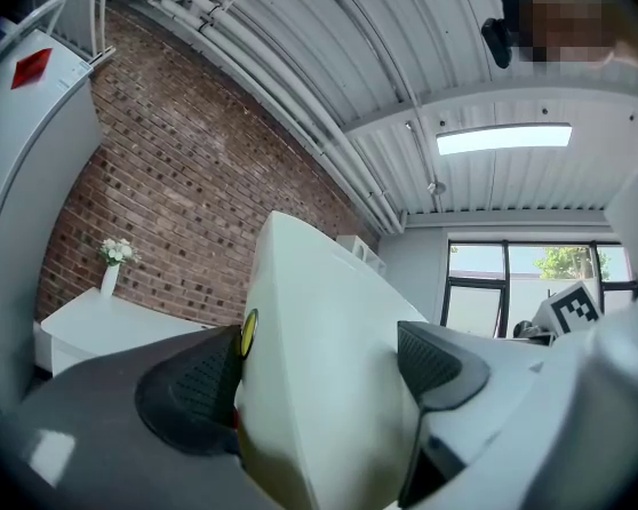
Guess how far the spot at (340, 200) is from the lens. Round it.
about 2.1m
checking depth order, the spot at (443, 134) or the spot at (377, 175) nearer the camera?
the spot at (443, 134)
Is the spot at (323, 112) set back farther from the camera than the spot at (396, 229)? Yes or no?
no
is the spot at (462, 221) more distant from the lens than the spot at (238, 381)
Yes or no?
yes
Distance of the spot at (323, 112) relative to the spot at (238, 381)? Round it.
about 1.6m
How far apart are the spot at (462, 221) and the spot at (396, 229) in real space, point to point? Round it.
about 1.0m
